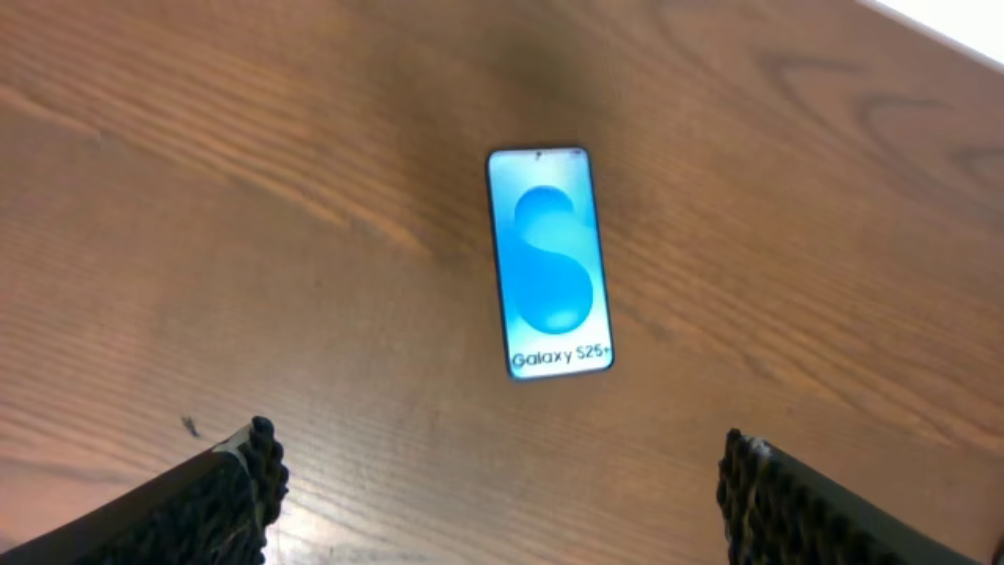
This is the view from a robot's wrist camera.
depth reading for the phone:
35 cm.
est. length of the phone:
16 cm.
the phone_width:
8 cm.
